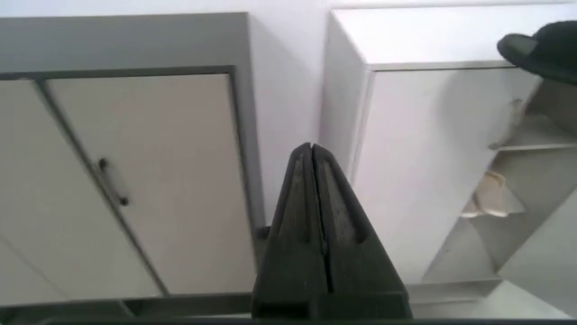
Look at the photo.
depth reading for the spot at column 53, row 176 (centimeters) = 46.1
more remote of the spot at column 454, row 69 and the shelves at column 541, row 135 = shelves at column 541, row 135
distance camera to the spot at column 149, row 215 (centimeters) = 54.1
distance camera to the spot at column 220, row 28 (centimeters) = 47.1
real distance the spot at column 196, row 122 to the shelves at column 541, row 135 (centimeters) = 65.7
